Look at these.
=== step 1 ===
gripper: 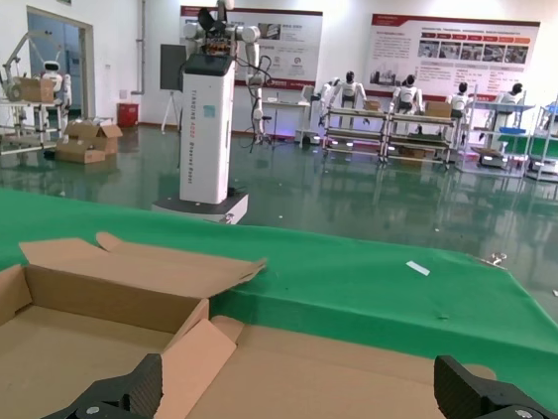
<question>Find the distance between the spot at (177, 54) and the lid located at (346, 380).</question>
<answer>22.0 feet</answer>
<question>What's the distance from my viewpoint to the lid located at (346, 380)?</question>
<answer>1.3 feet</answer>
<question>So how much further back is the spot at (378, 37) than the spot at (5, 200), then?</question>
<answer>17.1 feet</answer>
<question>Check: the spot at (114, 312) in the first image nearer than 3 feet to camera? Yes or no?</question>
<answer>Yes</answer>
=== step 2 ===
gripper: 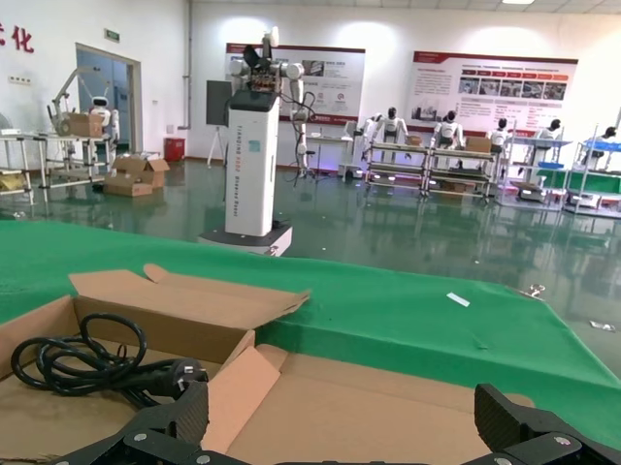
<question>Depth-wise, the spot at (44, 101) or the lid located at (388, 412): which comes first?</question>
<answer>The lid located at (388, 412)</answer>
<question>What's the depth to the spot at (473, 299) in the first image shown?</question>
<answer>1.9 feet</answer>
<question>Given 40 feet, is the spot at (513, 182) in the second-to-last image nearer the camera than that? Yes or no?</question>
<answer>Yes</answer>
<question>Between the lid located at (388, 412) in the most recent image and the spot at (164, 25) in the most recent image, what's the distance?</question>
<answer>24.0 feet</answer>
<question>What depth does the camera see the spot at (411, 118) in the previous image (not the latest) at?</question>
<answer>18.5 feet</answer>
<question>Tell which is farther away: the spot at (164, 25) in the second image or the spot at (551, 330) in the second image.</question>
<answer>The spot at (164, 25) in the second image</answer>
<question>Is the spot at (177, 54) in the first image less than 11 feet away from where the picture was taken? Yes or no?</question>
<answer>No</answer>
